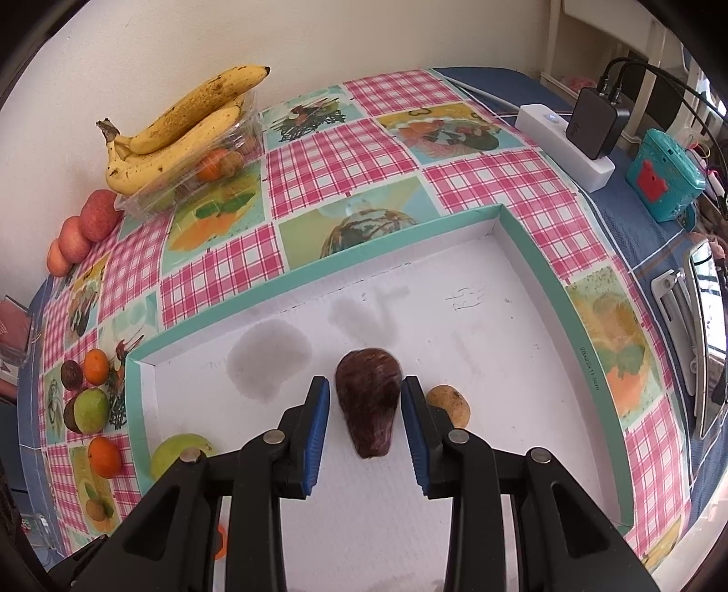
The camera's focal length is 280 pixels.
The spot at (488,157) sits 18.7 cm from the camera.
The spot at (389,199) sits 18.6 cm from the camera.
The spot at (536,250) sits 13.3 cm from the camera.
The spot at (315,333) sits 16.2 cm from the camera.
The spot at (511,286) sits 15.4 cm from the camera.
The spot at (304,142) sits 24.1 cm from the camera.
